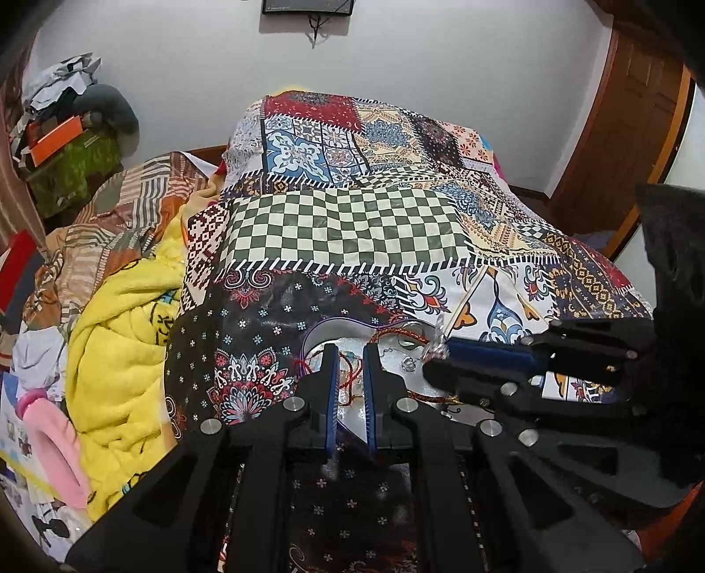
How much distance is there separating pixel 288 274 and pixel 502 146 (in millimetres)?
1968

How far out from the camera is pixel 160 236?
555 mm

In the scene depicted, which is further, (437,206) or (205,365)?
(437,206)

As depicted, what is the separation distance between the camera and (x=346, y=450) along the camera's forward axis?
147mm

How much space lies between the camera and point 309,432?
71mm

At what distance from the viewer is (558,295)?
0.27m

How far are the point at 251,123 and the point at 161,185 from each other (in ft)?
1.29

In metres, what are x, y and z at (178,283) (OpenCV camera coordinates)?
(-0.222, -0.001, 0.292)

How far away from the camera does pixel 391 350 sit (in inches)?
7.16

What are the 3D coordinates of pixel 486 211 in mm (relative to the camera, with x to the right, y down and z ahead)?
(196, -107, 356)

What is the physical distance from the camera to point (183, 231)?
38.2cm

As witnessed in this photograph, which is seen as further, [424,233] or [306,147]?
[306,147]

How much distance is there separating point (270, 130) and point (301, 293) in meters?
0.41

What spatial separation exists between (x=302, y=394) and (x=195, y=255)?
0.897 feet

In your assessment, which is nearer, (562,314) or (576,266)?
(562,314)

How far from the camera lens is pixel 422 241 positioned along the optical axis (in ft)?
0.90

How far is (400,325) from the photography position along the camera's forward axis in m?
0.19

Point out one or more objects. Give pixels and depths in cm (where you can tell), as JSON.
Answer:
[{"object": "round silver tray", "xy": [328, 336]}, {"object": "wooden door", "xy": [626, 123]}, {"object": "patchwork bedspread", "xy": [353, 230], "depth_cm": 27.8}, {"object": "yellow blanket", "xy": [118, 335]}]
